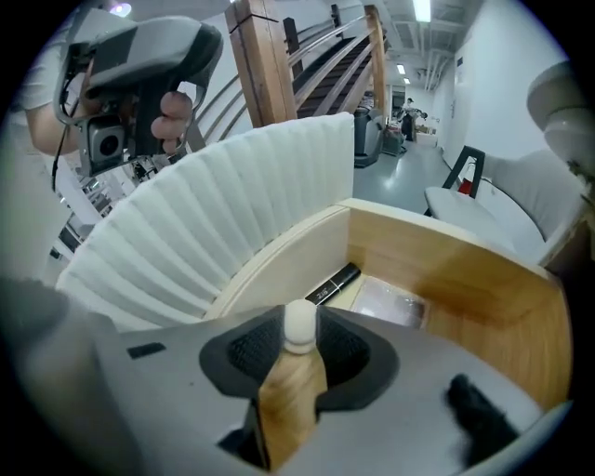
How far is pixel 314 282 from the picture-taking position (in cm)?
15.8

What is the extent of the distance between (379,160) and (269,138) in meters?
2.33

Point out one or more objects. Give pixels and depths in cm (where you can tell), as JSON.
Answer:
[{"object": "black tube", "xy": [332, 284], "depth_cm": 16.0}, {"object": "clear packet", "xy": [390, 303]}, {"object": "tan makeup bottle", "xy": [293, 381]}, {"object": "drawer", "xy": [445, 270]}]

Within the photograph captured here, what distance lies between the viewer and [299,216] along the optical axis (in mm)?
110

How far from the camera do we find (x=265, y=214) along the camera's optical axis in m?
0.09

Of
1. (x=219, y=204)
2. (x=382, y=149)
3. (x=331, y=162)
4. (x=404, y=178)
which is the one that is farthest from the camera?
(x=382, y=149)

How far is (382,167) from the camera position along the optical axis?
1592 mm

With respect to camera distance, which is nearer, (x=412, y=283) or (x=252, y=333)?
(x=252, y=333)

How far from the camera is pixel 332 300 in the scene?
0.16 meters

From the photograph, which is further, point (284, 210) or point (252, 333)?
point (284, 210)

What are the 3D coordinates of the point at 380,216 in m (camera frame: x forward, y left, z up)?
(0.106, -0.065, 0.018)

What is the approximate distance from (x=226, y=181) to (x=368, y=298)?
177mm

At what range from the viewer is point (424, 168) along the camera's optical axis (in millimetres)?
1539

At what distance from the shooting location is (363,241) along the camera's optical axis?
0.14m

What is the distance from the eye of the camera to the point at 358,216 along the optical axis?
4.70 inches

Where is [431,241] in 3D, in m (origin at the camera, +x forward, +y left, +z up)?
(0.090, -0.106, -0.003)

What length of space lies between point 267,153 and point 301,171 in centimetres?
2.7

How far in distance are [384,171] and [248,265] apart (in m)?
1.99
